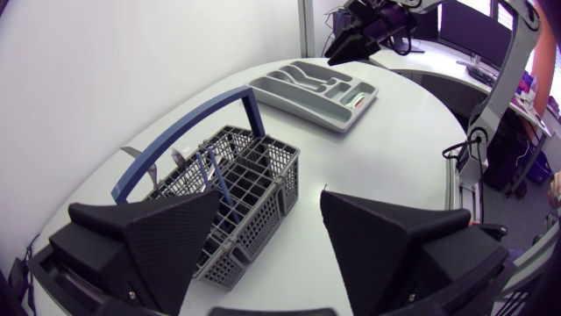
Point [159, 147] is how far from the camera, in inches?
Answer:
6.5 inches
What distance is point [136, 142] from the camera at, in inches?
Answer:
21.9 inches
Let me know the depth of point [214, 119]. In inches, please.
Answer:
23.2 inches
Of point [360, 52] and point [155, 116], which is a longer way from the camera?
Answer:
point [155, 116]
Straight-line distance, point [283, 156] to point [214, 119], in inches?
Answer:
14.7 inches
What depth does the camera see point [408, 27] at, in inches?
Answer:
10.9 inches
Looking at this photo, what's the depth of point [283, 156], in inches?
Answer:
11.2 inches
